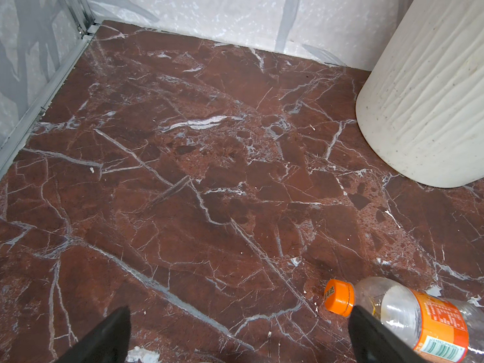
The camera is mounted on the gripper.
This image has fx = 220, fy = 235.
Operator: Which half of the photo could you skip when looking for the orange cap @ [339, 290], left or right?
Robot: left
Operator: In which direction, rightward or leftward from the camera, would a sideways sweep of the orange cap @ [339, 290] bring it into contact with the orange-capped bottle @ [445, 328]?
Robot: rightward
Operator: Suppose the picture is rotated 270 degrees clockwise. Is the orange-capped bottle @ [445, 328] then in the bottom or top half?
Robot: top
